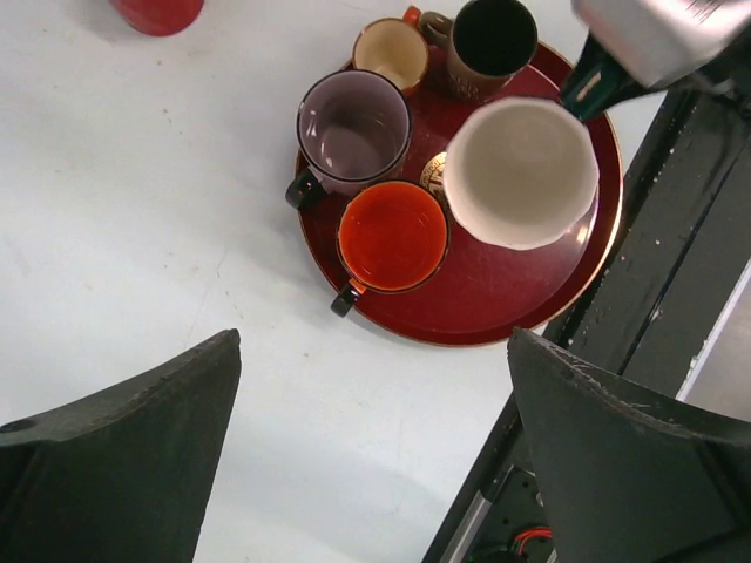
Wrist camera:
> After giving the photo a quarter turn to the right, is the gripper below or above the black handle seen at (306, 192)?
Below
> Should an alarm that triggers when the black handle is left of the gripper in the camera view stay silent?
No
